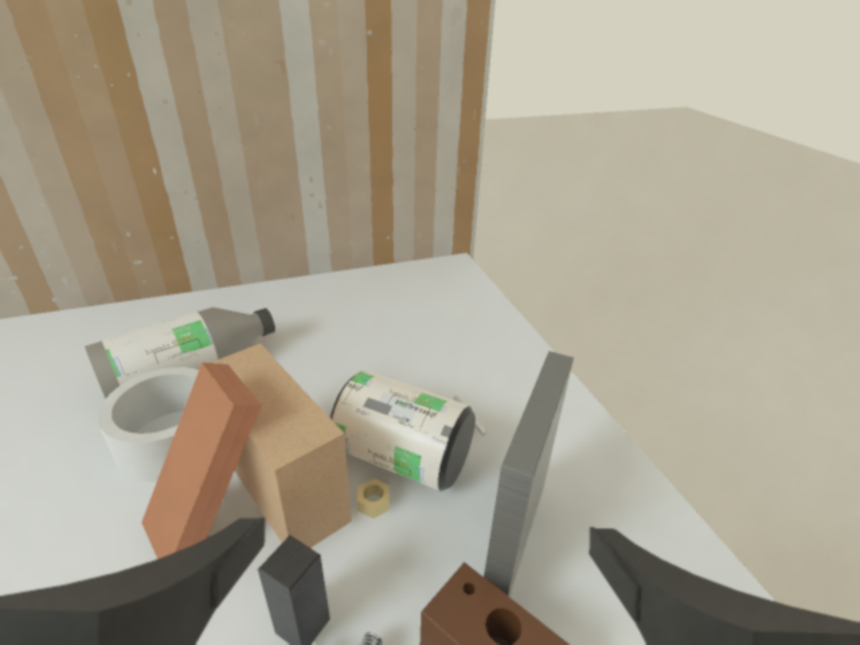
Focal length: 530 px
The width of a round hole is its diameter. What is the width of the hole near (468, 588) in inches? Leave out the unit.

0.3

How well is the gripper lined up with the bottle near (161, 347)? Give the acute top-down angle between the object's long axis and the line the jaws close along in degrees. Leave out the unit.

38

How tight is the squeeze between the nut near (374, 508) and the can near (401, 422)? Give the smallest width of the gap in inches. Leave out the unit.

0.4

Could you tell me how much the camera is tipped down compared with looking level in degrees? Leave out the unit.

35

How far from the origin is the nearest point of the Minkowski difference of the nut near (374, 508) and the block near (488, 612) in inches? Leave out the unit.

3.5

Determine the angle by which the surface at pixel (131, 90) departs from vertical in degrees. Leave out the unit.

0

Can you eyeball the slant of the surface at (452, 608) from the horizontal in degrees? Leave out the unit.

0

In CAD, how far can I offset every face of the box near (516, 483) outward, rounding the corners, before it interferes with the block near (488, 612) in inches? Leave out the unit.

0.2

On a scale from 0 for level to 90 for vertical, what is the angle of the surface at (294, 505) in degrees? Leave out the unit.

90

